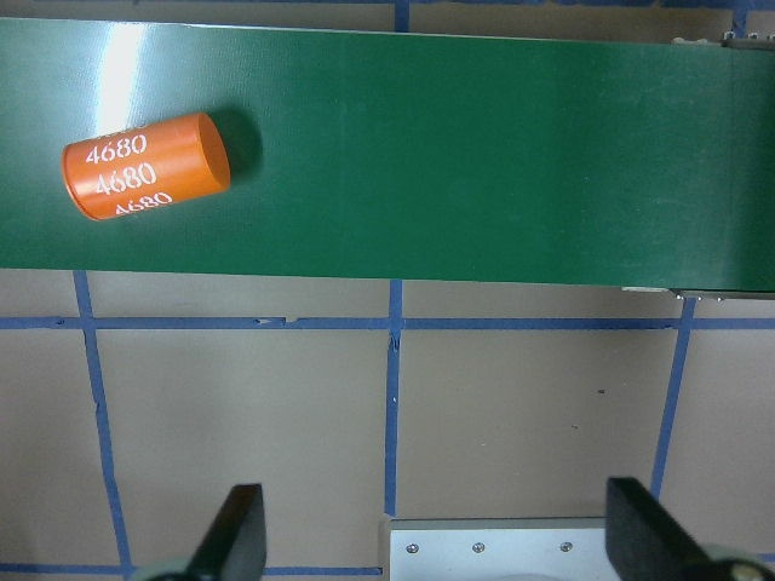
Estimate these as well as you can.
What lateral offset separates the plain orange cylinder from the gripper's fingertips?
(A) 14.3 cm right
(B) 14.3 cm left
Answer: (B)
How far away along the pointing direction is the plain orange cylinder from the gripper fingertips?
(A) 16.5 cm
(B) 65.1 cm
(C) 32.7 cm
(D) 129.6 cm
Answer: (A)
In the gripper's own coordinates, how far up or down is the plain orange cylinder from its approach axis?
(A) 10.9 cm up
(B) 10.9 cm down
Answer: (A)
